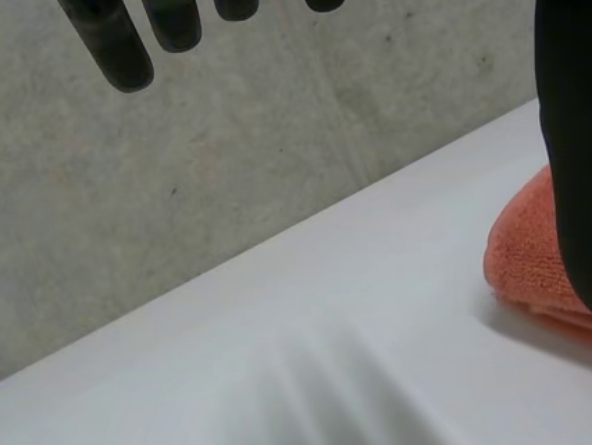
**Question:** How far does the camera sit from the spot at pixel [417, 28]? Answer in a sentence.
**Answer:** The spot at pixel [417, 28] sits about 26.0 inches away.

**Question:** What's the distance to the grey concrete wall at [106, 219] from the camera position? Tell me briefly.
**Answer:** Close to 24.3 inches.

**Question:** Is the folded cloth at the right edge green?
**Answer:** No, the cloth is orange-pink.

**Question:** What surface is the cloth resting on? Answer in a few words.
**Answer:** A smooth white surface

**Question:** Next, the distance between the spot at pixel [288, 334] and the grey concrete wall at [106, 219]. Answer in a sentence.
**Answer:** I'd say 12.0 inches.

**Question:** depth of the spot at pixel [99, 264]
Tell me briefly.
**Answer:** About 24.6 inches.

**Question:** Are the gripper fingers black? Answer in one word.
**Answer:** Yes

